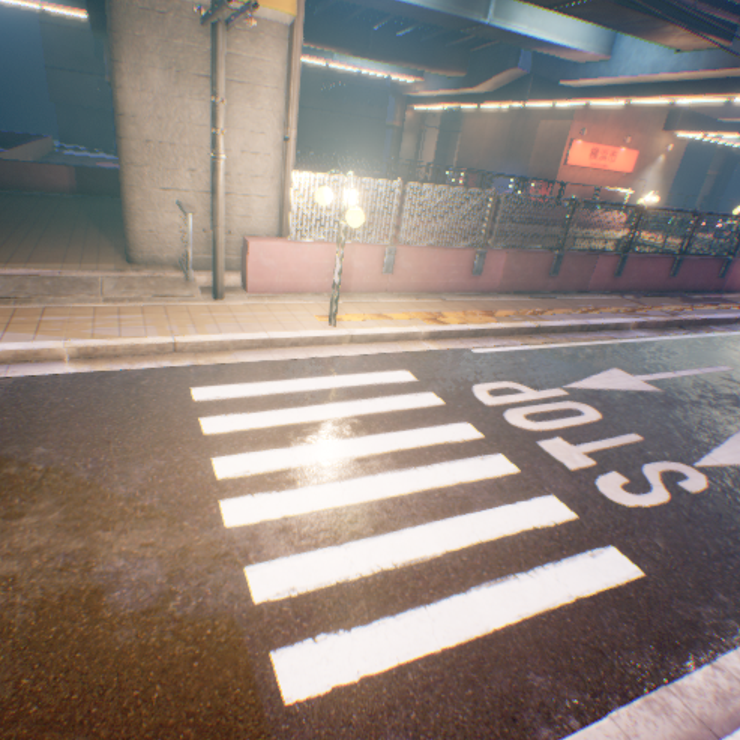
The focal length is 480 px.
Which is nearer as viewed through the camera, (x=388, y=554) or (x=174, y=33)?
(x=388, y=554)

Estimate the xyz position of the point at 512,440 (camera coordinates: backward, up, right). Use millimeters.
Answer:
(-5919, -863, 1714)

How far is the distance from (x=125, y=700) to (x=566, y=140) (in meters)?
38.5

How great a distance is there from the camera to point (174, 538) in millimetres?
3744

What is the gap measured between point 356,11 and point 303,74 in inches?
923

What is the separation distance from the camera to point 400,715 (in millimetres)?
2807

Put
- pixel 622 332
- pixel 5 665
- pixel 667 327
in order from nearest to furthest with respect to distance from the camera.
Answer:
pixel 5 665 → pixel 622 332 → pixel 667 327

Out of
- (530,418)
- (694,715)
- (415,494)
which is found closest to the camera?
(694,715)

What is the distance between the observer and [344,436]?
17.9ft

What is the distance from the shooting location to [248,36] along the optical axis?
8.58m

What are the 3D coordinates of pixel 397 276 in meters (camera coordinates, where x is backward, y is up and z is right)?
(-10.32, 1.97, 0.55)

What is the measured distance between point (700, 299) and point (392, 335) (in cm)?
1094

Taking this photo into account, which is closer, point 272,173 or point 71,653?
point 71,653

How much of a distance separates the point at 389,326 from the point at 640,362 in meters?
4.76

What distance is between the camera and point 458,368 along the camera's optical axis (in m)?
7.76

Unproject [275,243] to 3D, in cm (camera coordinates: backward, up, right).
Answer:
(-885, 233, -177)

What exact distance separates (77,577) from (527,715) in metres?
3.12

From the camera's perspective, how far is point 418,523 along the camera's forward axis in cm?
433

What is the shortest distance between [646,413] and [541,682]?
16.9 feet

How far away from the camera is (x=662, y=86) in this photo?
895 inches

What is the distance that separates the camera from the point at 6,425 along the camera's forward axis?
15.5ft

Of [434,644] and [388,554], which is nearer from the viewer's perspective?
[434,644]

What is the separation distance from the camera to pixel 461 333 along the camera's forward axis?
8968mm
